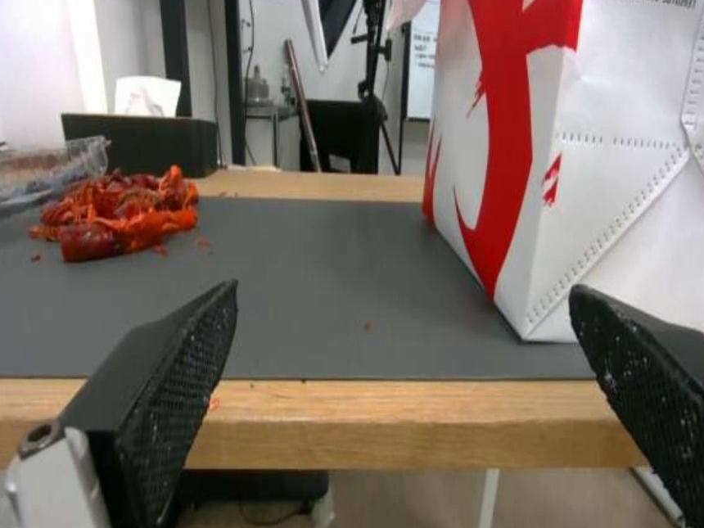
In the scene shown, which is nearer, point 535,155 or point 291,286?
point 535,155

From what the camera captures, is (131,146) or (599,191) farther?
(131,146)

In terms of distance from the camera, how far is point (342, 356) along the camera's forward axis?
0.228 meters

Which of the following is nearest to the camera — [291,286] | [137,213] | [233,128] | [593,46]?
[593,46]

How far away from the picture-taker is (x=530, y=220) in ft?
0.752

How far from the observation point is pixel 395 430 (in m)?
0.181

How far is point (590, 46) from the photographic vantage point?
202 mm

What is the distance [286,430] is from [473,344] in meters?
0.119

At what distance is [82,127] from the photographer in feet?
2.284

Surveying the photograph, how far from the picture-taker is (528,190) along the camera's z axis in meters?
0.231

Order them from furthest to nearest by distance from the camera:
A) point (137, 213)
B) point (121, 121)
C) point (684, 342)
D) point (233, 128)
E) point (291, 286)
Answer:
1. point (233, 128)
2. point (121, 121)
3. point (137, 213)
4. point (291, 286)
5. point (684, 342)

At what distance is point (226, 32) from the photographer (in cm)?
125.7

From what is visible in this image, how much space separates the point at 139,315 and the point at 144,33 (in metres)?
0.816

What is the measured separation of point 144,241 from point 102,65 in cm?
55.3

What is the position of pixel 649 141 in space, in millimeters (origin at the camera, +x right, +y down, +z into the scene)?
(169, -52, 217)

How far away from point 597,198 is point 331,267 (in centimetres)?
21.0

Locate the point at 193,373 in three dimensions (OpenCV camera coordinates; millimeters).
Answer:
(-37, 20, 95)

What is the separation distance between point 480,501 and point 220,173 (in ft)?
2.683

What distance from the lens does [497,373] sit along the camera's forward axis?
209 millimetres

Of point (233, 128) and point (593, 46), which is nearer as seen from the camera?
point (593, 46)

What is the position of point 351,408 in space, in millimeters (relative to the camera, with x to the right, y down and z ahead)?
(0, 52, 189)

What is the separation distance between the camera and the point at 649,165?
219mm

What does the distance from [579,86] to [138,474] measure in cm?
23.0
